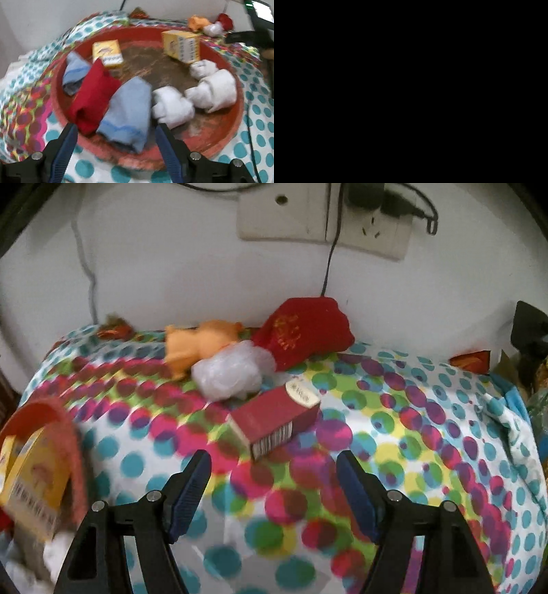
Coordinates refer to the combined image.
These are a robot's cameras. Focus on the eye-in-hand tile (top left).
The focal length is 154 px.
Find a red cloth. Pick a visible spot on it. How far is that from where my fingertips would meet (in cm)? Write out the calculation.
Where the fingertips would meet: pixel (115, 122), depth: about 13.1 cm
Red cloth: pixel (93, 96), depth: about 18.8 cm
Ahead = object depth - fingertip depth = 18.8 - 13.1 = 5.7 cm
Right of the fingertips: about -2.7 cm
Down from the fingertips: about -1.8 cm
Straight-line distance = sqrt(ahead^2 + right^2 + down^2) = sqrt(5.7^2 + (-2.7)^2 + (-1.8)^2) = 6.6 cm
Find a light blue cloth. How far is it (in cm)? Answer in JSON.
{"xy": [129, 111], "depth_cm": 17.7}
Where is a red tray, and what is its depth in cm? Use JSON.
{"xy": [232, 131], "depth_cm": 14.2}
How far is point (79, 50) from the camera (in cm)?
30.9
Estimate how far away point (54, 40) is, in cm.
64.1
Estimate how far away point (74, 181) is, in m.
0.156
